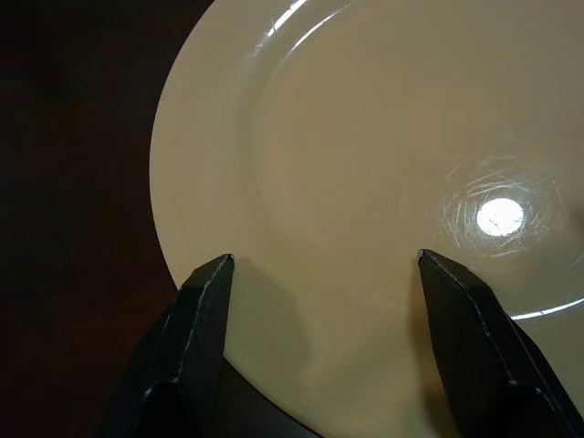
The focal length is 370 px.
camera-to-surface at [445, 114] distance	12 centimetres
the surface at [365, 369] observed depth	10 centimetres
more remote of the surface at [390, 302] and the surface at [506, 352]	The surface at [390, 302]
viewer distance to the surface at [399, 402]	9 centimetres
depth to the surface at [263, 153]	13 centimetres
